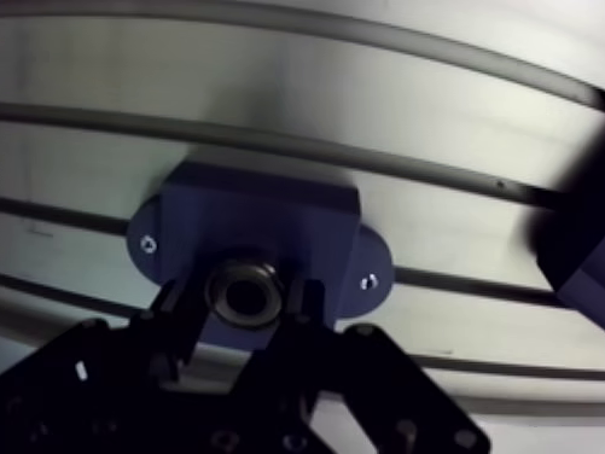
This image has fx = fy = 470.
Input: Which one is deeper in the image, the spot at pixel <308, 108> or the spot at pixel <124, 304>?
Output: The spot at pixel <124, 304>.
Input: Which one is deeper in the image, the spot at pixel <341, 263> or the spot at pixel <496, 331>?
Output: The spot at pixel <496, 331>.
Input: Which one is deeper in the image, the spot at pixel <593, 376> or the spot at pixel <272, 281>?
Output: The spot at pixel <593, 376>.
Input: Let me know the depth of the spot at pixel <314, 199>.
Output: 17.2 cm.
